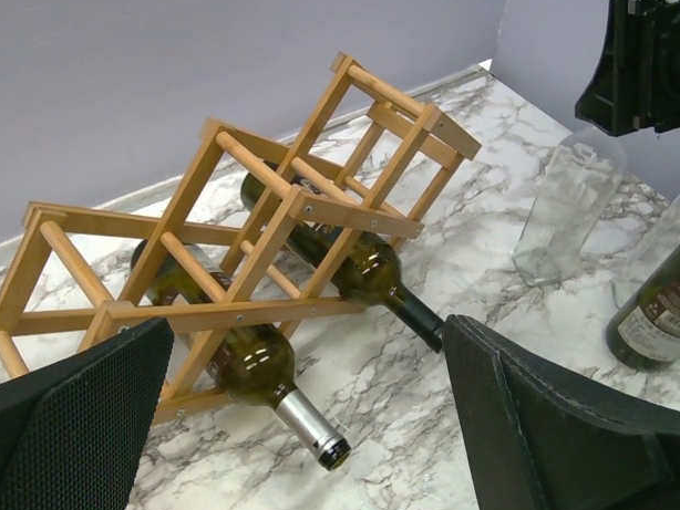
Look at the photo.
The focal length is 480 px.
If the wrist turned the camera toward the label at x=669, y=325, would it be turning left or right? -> right
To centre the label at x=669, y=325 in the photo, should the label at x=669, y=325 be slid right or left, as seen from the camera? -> left
